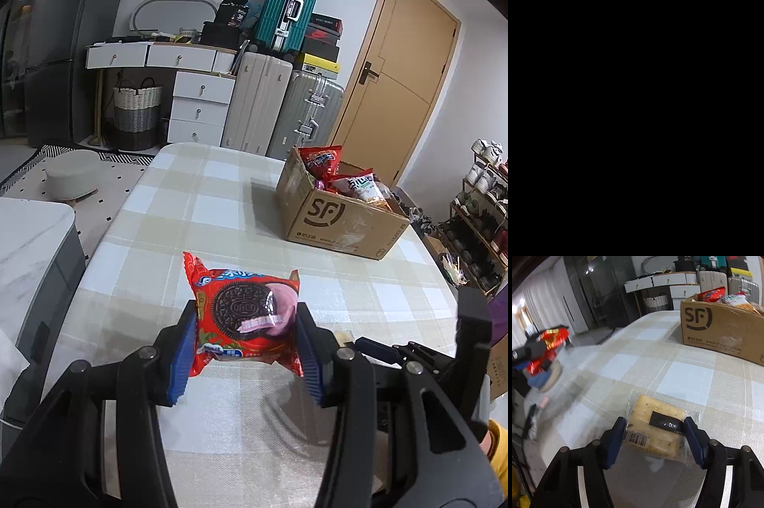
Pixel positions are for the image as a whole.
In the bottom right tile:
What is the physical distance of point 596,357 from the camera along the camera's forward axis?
0.342 metres

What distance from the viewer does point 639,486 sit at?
0.098m

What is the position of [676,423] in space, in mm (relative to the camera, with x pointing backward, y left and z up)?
(-114, -40, -43)

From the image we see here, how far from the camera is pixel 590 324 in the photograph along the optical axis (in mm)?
2635

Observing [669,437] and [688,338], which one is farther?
[688,338]

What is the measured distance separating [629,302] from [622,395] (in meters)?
2.029

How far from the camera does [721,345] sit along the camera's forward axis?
19.8 centimetres

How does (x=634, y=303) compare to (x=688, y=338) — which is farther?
(x=634, y=303)

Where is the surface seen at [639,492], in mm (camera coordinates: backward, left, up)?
(-92, 4, -125)

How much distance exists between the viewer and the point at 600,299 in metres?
1.848

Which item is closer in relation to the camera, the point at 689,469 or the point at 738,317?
the point at 689,469

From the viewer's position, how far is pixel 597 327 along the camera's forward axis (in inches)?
102.83

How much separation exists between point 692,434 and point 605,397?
6.61 inches

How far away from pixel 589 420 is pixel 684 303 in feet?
0.911

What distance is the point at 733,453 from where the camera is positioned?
5.2 cm

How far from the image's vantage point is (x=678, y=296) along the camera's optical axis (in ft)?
3.958

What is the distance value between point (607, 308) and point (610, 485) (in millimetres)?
2475
